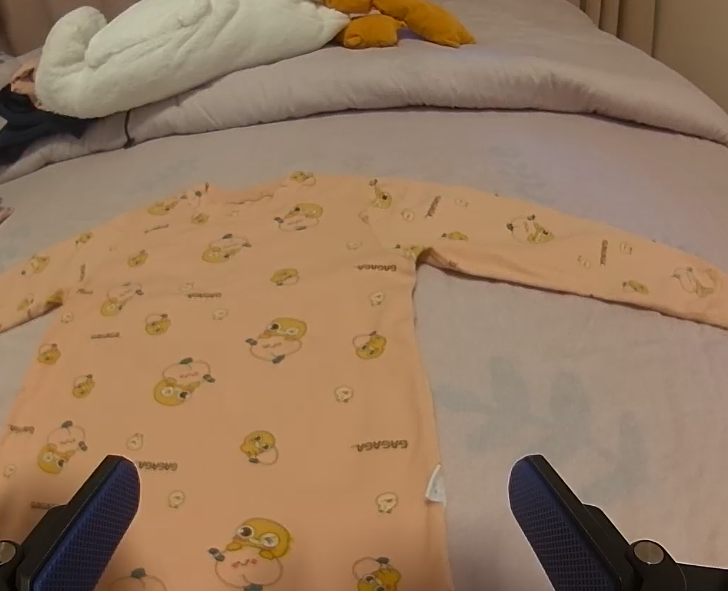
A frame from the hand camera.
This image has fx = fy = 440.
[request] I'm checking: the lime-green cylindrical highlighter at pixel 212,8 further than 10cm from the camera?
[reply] No lime-green cylindrical highlighter in view, so I can't say.
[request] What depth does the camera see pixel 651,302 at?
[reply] About 21.7cm from the camera.
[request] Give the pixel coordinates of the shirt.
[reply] 244,357
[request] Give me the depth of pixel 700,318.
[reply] I'd say 20.4cm.
